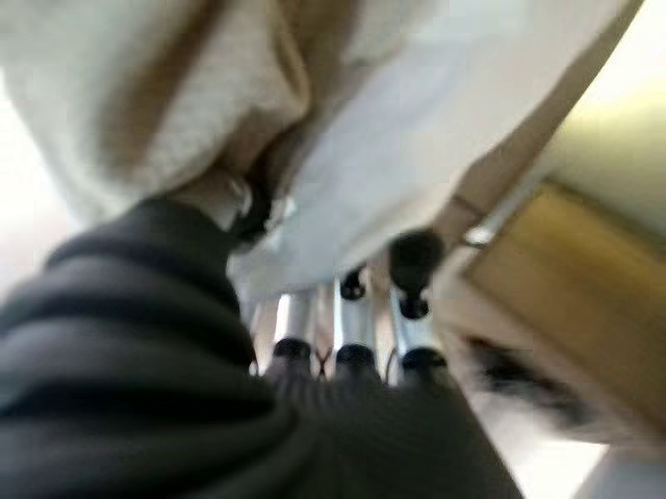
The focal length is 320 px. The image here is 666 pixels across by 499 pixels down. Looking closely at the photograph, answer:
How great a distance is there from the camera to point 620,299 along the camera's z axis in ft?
1.883

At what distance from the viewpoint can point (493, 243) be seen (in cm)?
65.5

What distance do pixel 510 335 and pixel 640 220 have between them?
1.048 feet

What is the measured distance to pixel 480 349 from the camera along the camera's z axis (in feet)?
2.495

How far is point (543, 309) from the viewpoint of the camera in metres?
0.589

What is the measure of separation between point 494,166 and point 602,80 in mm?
191

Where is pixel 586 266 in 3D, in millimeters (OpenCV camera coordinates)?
(504, 68, 605)

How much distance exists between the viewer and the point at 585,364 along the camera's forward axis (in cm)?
54.8

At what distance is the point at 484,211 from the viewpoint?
2.355ft

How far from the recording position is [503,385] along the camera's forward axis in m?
0.779

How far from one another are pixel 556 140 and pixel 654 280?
0.294 meters

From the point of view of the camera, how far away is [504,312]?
613 millimetres

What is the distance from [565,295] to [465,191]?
0.252 m

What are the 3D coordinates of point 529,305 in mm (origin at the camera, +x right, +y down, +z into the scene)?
(396, 137, 596)

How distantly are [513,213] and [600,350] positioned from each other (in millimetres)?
272

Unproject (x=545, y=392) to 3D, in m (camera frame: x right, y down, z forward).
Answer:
(0.480, 0.332, 0.675)

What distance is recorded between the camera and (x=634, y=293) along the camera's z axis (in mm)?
574

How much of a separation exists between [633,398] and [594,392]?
5.6 cm
